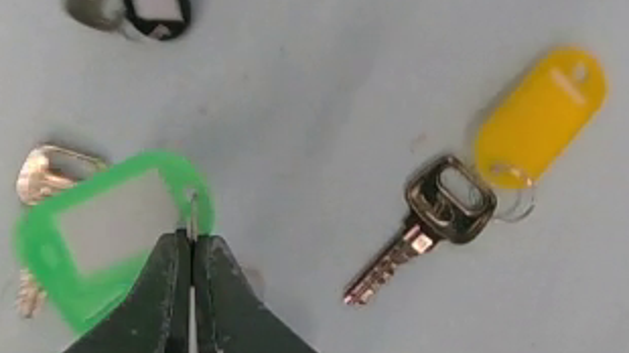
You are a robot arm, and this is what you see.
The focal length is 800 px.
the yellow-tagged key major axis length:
5 centimetres
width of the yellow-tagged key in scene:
2 centimetres
